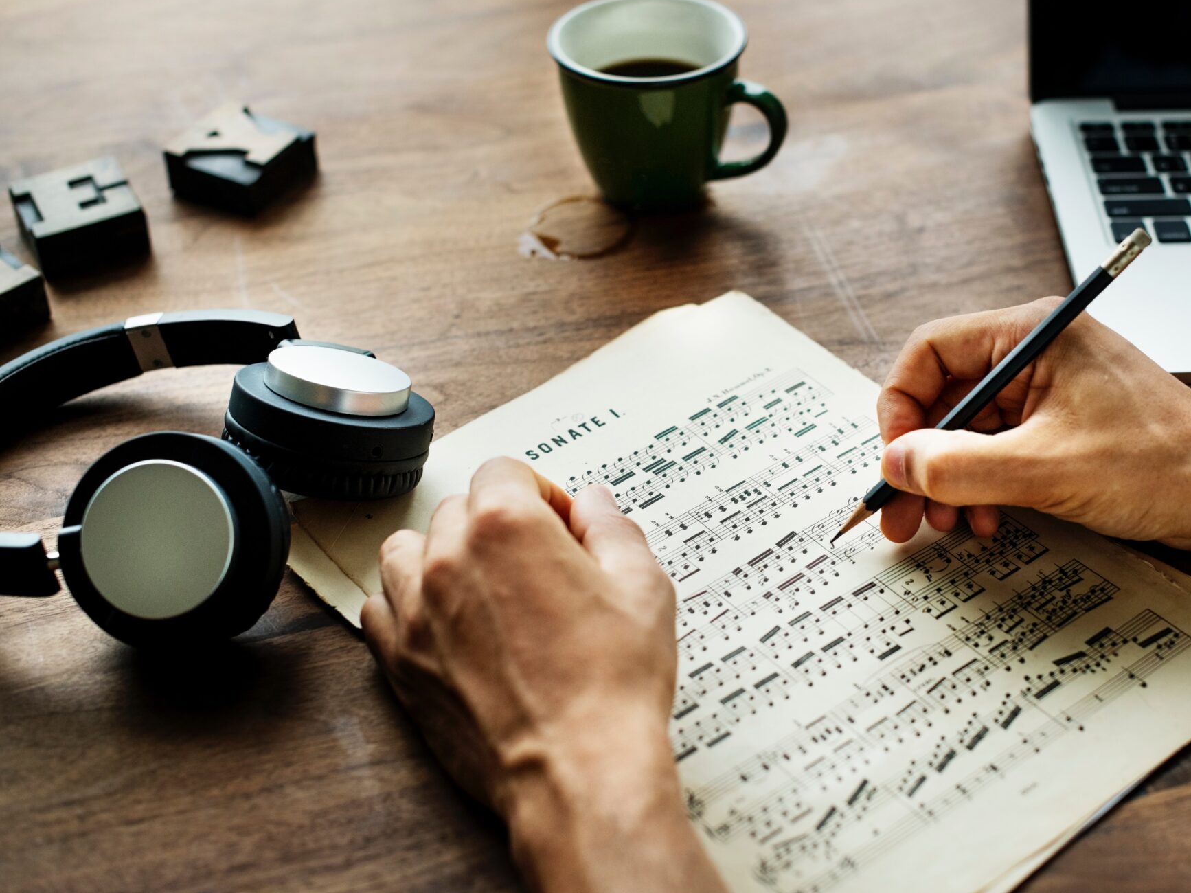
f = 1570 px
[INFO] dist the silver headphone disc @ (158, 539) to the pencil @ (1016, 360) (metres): 0.29
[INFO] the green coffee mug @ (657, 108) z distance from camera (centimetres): 65
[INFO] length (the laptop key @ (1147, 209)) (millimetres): 36
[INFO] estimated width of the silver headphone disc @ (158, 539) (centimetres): 5
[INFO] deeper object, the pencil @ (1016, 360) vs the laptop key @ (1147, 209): laptop key
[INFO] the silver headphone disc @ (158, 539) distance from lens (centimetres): 50
